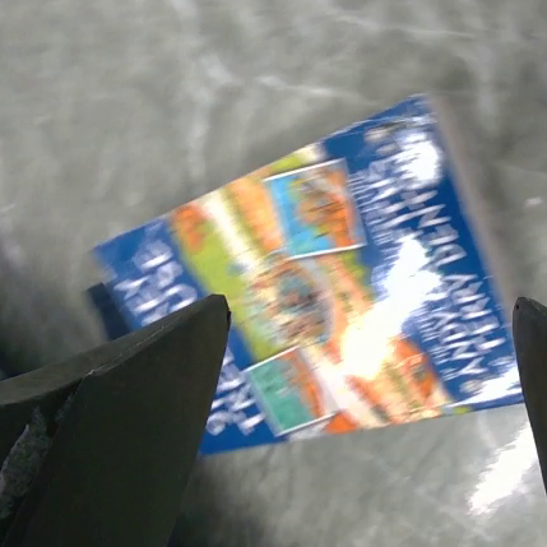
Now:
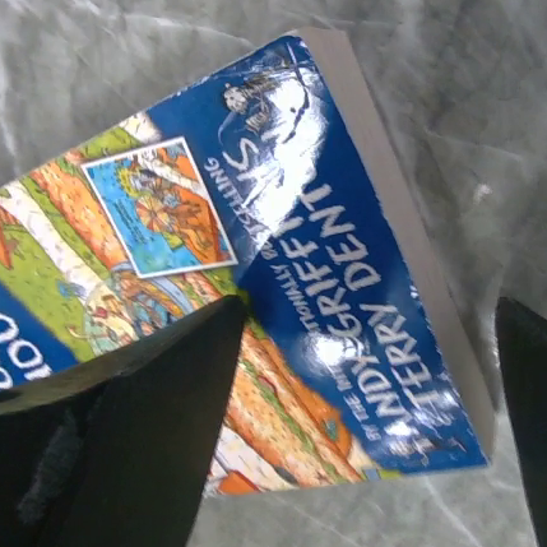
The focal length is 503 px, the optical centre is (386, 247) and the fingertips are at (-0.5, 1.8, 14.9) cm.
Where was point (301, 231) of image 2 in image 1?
[411, 222]
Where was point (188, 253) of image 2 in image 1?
[327, 239]
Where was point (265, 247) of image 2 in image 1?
[383, 235]
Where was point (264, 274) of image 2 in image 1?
[380, 254]
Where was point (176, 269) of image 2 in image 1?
[317, 252]
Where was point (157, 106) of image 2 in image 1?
[327, 139]
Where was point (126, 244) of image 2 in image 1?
[284, 234]
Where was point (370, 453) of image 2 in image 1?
[445, 390]
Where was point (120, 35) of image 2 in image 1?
[287, 99]
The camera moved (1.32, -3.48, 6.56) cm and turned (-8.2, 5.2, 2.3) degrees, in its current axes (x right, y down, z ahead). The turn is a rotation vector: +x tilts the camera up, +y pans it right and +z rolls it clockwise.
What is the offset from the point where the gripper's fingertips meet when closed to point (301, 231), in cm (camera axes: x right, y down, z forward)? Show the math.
In image 1: (411, 222)
Lens distortion: small
Corrected for the turn = (411, 222) rotated by (8.2, -5.2, -2.3) degrees = (363, 149)
Parallax in y = 149 - 231 = -82 px
Pixels from centre = 149 - 247 = -98 px
Depth = (focal length * move down - pixels from centre * move ahead) / parallax = (503 * (-3.48) - (-98) * 6.56) / (-82) = (-1750.44 - (-642.88)) / (-82) = -1107.56 / (-82) = 13.5 cm
Right of the camera = (x - centre x) * depth / focal length = (301 - 386) * 13.5 / 503 = -2.3 cm
Down from the camera = (y - centre y) * depth / focal length = (231 - 247) * 13.5 / 503 = -0.4 cm
Offset = (right, down, depth) - fingertips = (-2.3, -0.4, 13.5) - (-0.5, 1.8, 14.9) = (-1.8, -2.2, -1.4) cm
Between the fingers? no
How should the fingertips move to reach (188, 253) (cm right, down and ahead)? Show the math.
In image 1: (327, 239)
Lens distortion: small
Corrected for the turn = (327, 239) rotated by (8.2, -5.2, -2.3) degrees = (277, 169)
Parallax in x = 277 - 188 = 89 px
Pixels from centre = 277 - 386 = -109 px
Depth = (focal length * move right - pixels from centre * move ahead) / parallax = (503 * 1.32 - (-109) * 6.56) / 89 = (663.96 - (-715.04)) / 89 = 1379 / 89 = 15.5 cm
Right of the camera = (x - centre x) * depth / focal length = (188 - 386) * 15.5 / 503 = -6.1 cm
Down from the camera = (y - centre y) * depth / focal length = (253 - 247) * 15.5 / 503 = 0.2 cm
Offset = (right, down, depth) - fingertips = (-6.1, 0.2, 15.5) - (-0.5, 1.8, 14.9) = (-5.6, -1.6, 0.6) cm
Between the fingers? no
